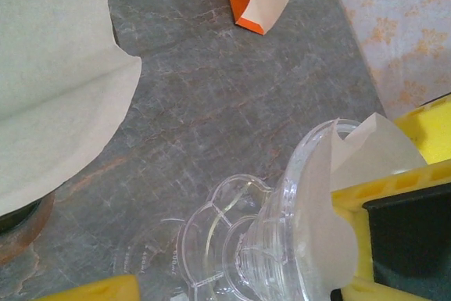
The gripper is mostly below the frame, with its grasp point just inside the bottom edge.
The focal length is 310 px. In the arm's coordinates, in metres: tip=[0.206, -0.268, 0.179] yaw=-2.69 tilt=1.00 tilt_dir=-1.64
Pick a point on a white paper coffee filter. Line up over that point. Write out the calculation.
White paper coffee filter: at (369, 155)
Spot straight below the gripper: (89, 292)
Error right in the image ≈ 0.060 m
Error up in the image ≈ 0.052 m
Image right, in the arm's axes = (cos(yaw), sin(yaw)) = (cos(-2.69), sin(-2.69)) = (-0.900, -0.436)
Image up, in the arm's axes = (-sin(yaw), cos(yaw)) = (0.436, -0.900)
Move = error right × image right + error up × image up = 0.060 × (-0.900, -0.436) + 0.052 × (0.436, -0.900) = (-0.031, -0.073) m
Target = tip + move = (0.206, -0.268) + (-0.031, -0.073) = (0.175, -0.341) m
Length of the move = √((-0.031)² + (-0.073)²) = 0.079 m
Lined up before the move (within 0.02 m)? 0.079 ≥ 0.02, so no
